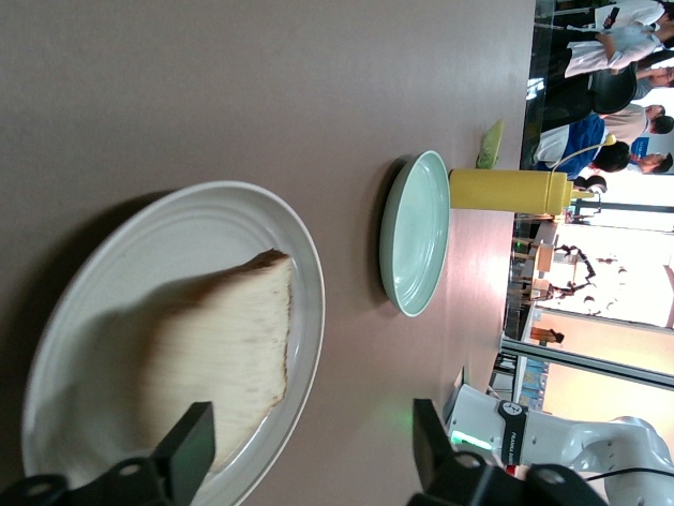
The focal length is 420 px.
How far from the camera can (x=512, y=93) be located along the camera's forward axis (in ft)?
3.639

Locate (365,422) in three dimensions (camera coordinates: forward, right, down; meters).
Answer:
(0.491, 0.035, 0.202)

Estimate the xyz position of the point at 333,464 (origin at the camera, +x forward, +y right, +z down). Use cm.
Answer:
(42.9, -0.3, 22.1)

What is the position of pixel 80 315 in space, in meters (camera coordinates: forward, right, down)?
(0.177, -0.110, 0.027)

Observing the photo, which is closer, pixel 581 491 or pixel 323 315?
pixel 581 491

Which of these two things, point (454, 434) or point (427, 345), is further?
point (454, 434)

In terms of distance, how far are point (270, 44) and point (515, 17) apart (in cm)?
98.6

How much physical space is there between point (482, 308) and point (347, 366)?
0.778 meters

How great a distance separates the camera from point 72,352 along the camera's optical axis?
0.575ft

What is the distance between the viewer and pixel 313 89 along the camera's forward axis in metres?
0.316

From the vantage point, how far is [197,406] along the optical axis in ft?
0.483

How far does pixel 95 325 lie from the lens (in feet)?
0.600

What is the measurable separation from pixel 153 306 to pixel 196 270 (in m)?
0.046

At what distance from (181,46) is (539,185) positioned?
52.6cm

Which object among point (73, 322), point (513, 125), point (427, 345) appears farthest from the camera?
point (513, 125)

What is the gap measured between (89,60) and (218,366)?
0.468ft

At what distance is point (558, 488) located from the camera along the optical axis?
0.094 metres

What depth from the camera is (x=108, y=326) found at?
0.616ft

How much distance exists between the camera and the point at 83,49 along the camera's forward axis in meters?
0.174

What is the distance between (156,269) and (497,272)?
1.202 meters

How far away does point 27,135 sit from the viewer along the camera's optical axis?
0.527 ft

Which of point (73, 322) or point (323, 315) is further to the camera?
point (323, 315)

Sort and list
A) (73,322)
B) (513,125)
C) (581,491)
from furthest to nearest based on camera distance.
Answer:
1. (513,125)
2. (73,322)
3. (581,491)
